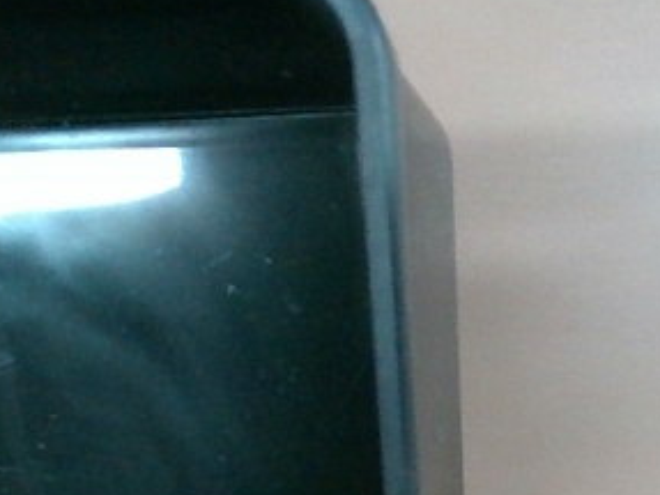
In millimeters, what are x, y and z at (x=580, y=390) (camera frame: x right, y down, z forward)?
(96, 54, 330)

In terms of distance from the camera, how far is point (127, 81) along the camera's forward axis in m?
0.18

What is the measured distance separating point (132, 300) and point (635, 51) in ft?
0.65

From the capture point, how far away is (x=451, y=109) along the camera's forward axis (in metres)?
0.34

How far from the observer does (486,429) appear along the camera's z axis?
33.8cm

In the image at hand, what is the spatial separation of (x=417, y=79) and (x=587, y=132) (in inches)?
2.62

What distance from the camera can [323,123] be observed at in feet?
0.71

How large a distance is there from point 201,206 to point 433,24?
0.15 metres

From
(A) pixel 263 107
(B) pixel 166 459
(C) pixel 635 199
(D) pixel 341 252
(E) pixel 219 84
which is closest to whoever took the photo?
(E) pixel 219 84

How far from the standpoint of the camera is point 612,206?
12.81 inches

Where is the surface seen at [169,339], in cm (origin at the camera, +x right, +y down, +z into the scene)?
(-4.5, 2.7, 26.7)

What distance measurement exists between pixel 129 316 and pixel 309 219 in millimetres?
65

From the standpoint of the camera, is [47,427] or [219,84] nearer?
[219,84]

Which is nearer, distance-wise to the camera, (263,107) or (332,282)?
(263,107)

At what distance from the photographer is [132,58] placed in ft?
0.51

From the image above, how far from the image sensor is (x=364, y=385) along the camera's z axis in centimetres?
26.0

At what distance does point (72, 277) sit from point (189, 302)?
0.102 feet

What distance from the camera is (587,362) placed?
0.33 m

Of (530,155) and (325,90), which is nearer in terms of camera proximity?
(325,90)

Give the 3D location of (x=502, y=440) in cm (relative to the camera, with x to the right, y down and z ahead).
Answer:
(6.7, 7.5, 33.7)

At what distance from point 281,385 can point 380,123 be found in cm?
16.9

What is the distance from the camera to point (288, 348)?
26.1 cm

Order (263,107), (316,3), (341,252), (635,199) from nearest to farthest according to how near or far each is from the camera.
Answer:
1. (316,3)
2. (263,107)
3. (341,252)
4. (635,199)
